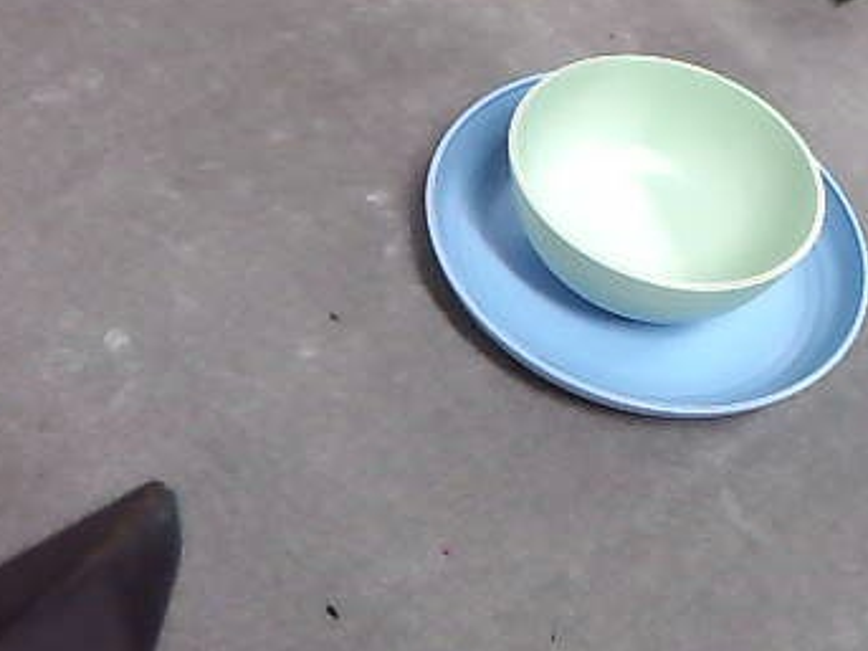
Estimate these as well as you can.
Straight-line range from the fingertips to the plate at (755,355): 369 mm.
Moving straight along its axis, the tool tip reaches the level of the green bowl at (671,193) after 412 mm.
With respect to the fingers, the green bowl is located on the right.
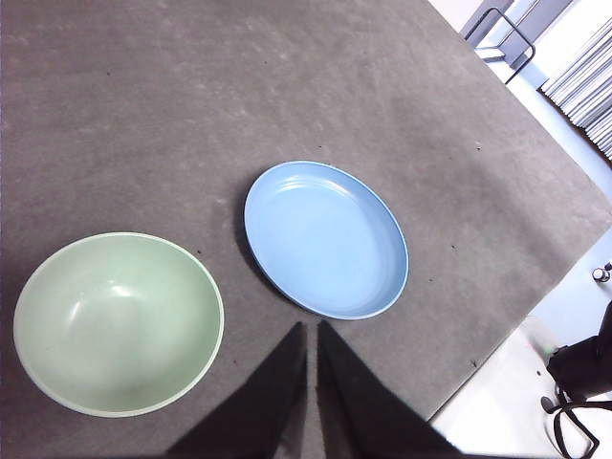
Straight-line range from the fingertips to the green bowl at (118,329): 280 mm.
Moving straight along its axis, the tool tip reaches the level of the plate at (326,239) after 352 mm.
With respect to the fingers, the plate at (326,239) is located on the right.
